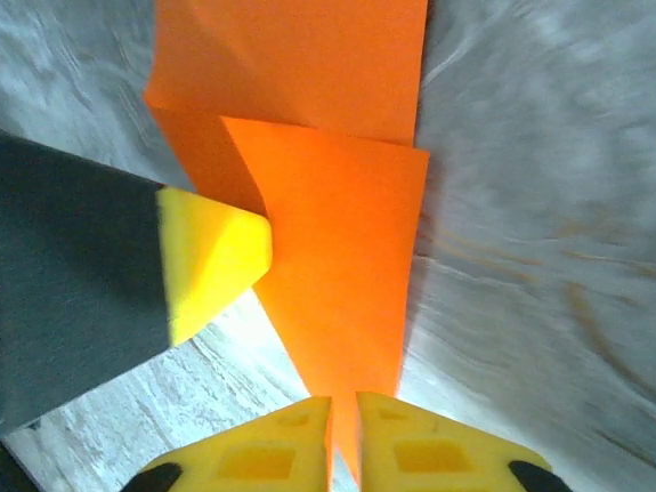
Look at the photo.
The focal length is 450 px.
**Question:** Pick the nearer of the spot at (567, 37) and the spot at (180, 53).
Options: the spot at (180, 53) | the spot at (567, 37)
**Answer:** the spot at (567, 37)

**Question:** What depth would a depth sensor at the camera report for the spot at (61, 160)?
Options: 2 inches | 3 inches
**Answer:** 3 inches

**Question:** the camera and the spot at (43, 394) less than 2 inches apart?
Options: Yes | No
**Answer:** No

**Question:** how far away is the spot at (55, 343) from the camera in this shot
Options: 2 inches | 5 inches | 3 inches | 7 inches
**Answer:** 3 inches

